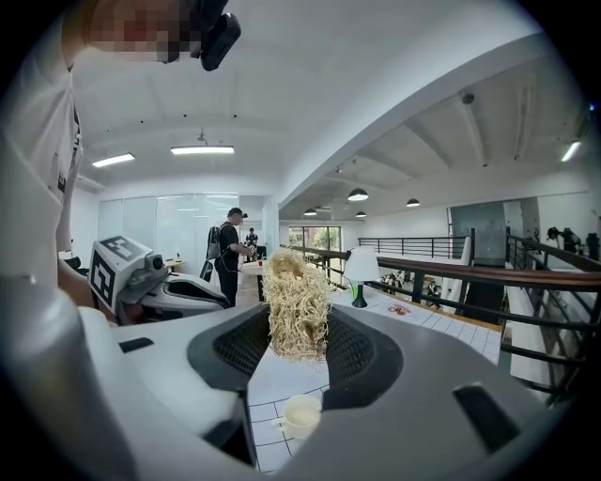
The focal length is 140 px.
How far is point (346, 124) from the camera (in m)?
1.257
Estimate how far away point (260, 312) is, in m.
0.081
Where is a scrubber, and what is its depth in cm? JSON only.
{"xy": [295, 304], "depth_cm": 8.9}
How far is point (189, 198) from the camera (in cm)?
302.4
